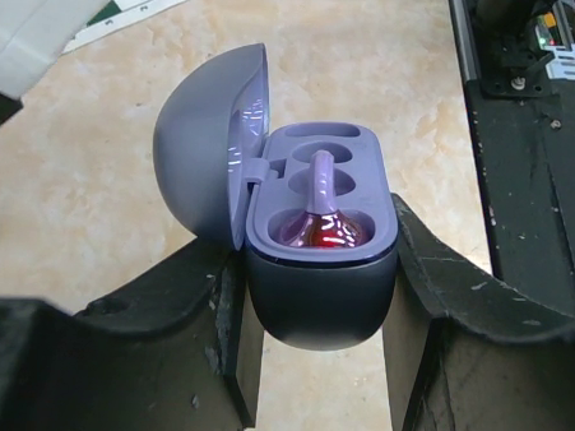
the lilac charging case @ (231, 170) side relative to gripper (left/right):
left
